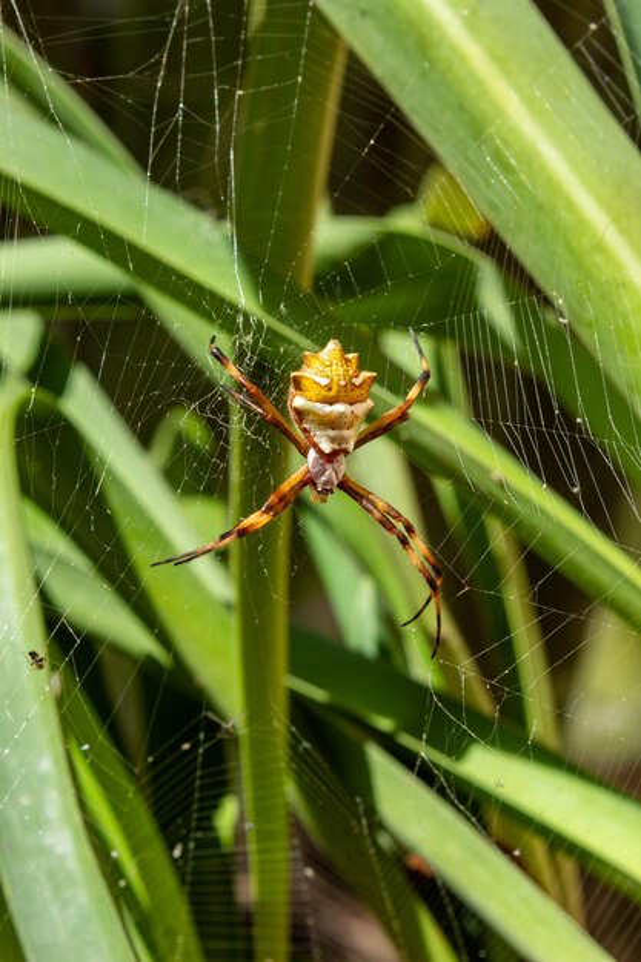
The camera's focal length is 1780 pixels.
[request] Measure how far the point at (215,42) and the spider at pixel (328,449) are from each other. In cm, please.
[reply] roughly 8.9 centimetres
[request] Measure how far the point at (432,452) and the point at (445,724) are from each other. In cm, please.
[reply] roughly 3.6 centimetres
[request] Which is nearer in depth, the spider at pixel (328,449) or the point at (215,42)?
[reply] the spider at pixel (328,449)
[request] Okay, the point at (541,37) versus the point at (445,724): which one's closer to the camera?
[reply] the point at (541,37)
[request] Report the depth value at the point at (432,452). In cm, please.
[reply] roughly 17.9 centimetres
